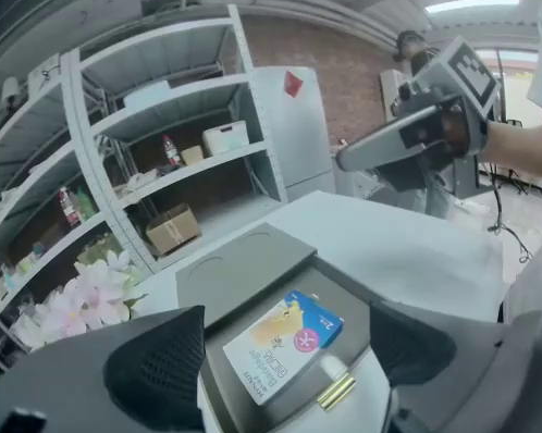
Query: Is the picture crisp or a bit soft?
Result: It is a bit soft and hazy, with fine details blurred.
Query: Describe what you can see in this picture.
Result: A gray open case on a white table holds a white and blue package and a small white and gold item, with dark gripper fingers at the lower edges of the view. Behind the table are metal shelves with bottles and boxes, a pale cabinet or fridge with a red diamond on it, and a brick wall. Pink and white flowers are on the left, and another gripper-like device is held up on the right.
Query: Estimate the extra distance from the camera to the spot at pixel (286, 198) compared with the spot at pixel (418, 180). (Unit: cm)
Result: 99.3 cm
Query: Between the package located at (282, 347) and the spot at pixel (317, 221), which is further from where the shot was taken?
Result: the spot at pixel (317, 221)
